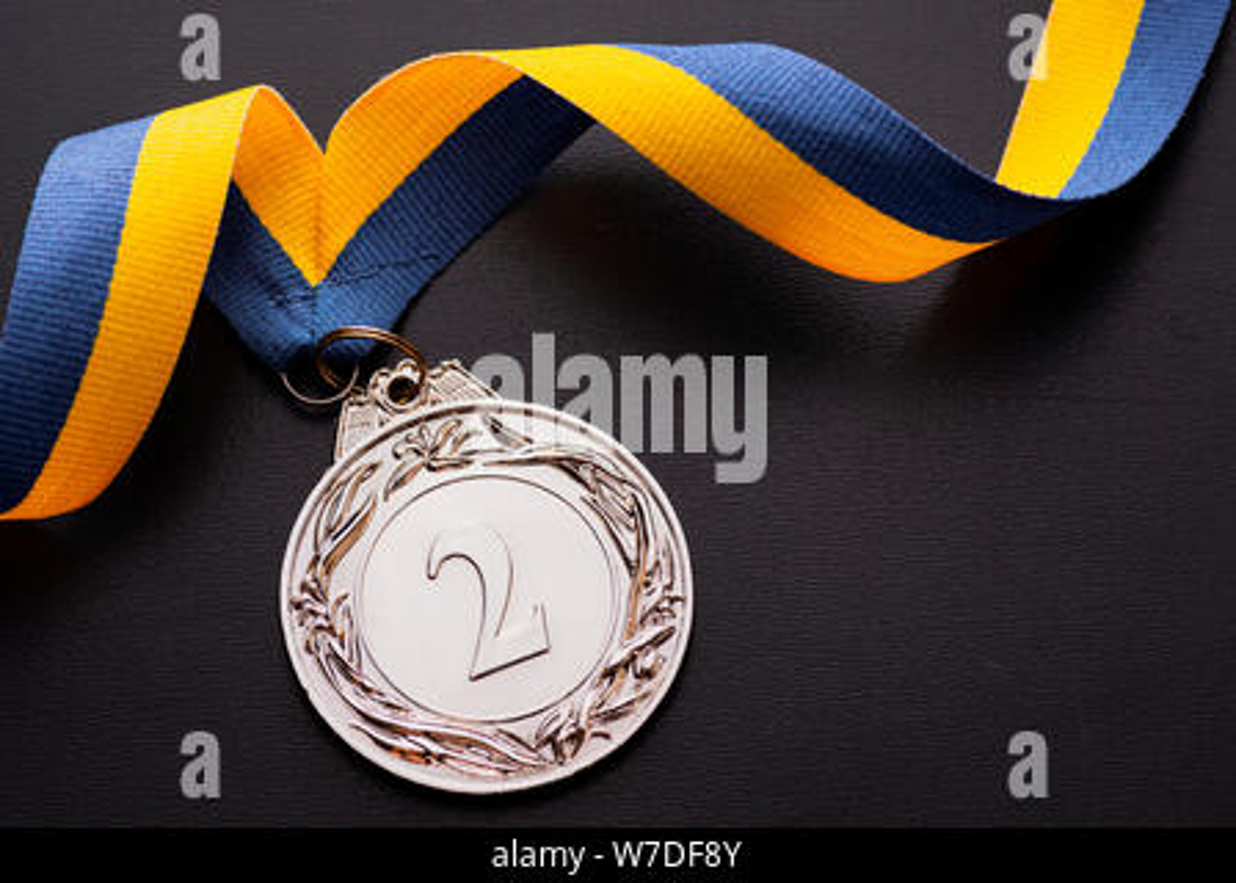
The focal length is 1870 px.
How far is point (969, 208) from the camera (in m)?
0.237
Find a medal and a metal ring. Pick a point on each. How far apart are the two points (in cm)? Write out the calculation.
Medal: at (484, 583), depth ≈ 22.5 cm
Metal ring: at (365, 335), depth ≈ 23.2 cm
Offset across the image ≈ 3.4 cm
Depth offset = 23.2 - 22.5 = 0.7 cm
Distance = √(offset across the image² + depth offset²) = √(3.4² + 0.7²) = 3.5 cm
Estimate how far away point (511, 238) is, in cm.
24.4
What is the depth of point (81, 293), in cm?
22.8
